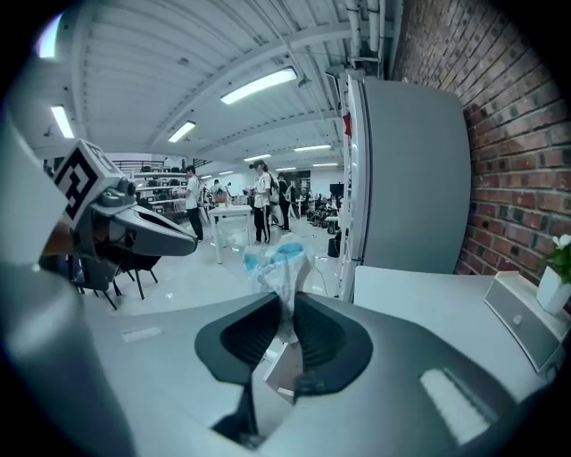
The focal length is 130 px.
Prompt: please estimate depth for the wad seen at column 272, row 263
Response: 0.11 m

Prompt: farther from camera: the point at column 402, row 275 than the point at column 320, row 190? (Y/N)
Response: N

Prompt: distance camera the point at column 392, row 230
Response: 0.47 m

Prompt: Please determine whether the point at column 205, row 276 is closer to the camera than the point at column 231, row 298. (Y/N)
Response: N

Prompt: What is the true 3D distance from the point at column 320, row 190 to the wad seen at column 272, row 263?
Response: 4.66 m

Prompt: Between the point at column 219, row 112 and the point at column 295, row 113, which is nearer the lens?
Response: the point at column 219, row 112

